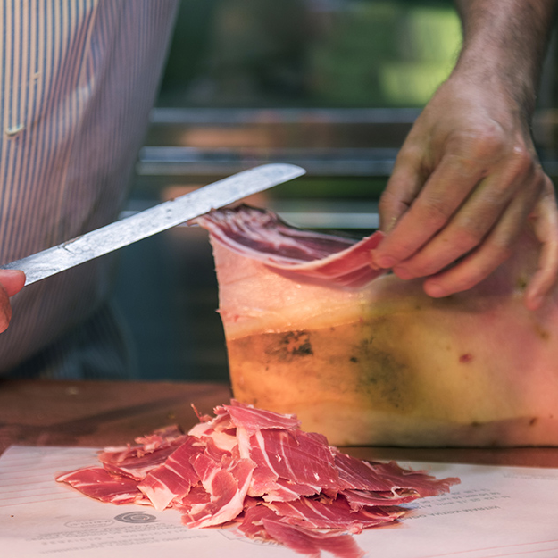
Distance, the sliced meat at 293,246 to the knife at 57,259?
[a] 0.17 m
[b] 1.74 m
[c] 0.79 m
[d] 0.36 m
a
